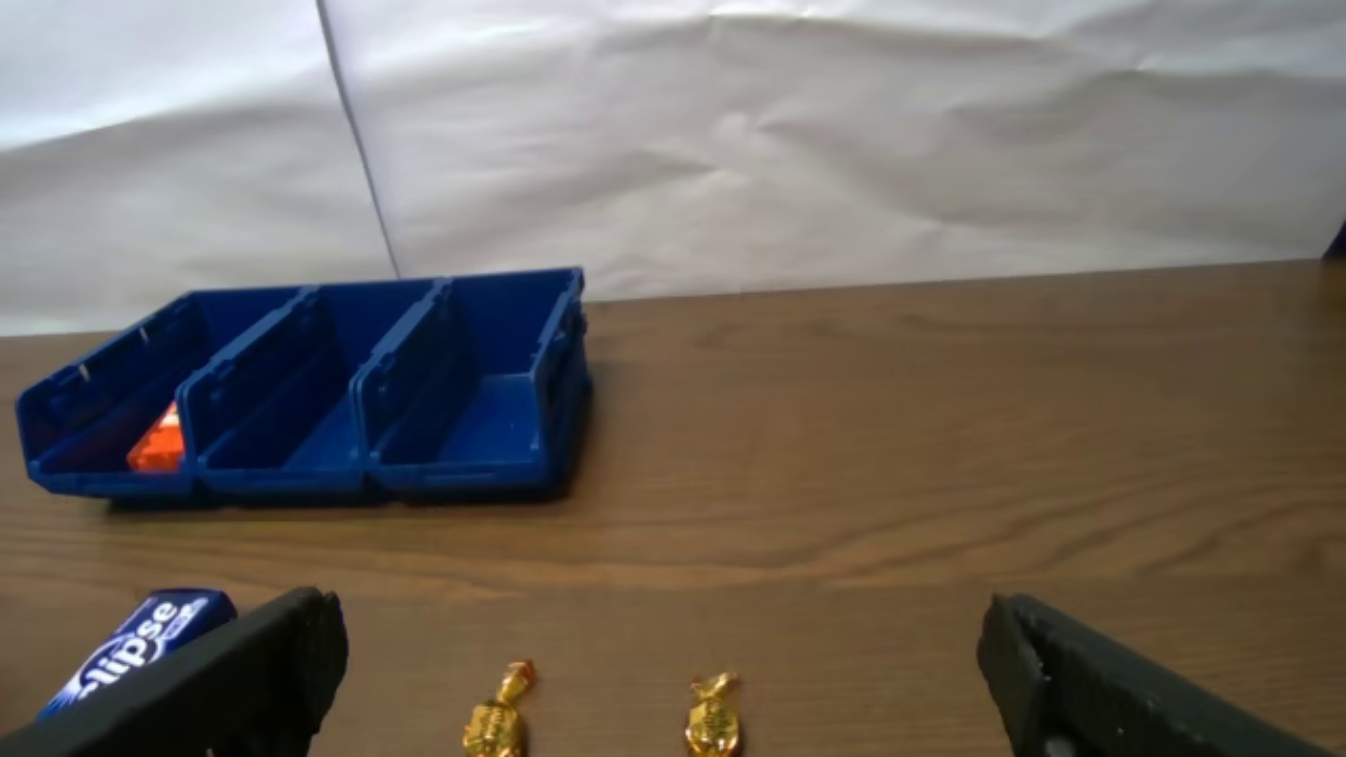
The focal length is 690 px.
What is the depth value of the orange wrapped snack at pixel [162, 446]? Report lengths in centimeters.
about 41 cm
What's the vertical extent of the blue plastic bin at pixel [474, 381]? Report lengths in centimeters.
about 8 cm
